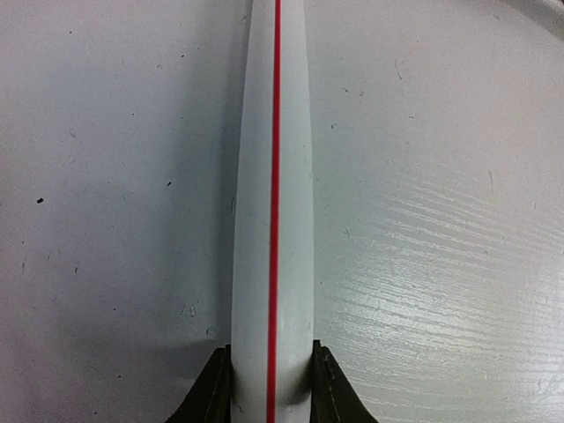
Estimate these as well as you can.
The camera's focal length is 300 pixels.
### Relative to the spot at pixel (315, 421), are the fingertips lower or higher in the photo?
Higher

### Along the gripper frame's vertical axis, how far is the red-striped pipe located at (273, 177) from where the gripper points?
Up: 2.0 inches

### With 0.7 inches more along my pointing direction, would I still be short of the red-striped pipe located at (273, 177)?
Yes

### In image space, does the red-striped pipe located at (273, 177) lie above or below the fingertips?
Above

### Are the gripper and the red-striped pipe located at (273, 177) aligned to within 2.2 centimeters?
No

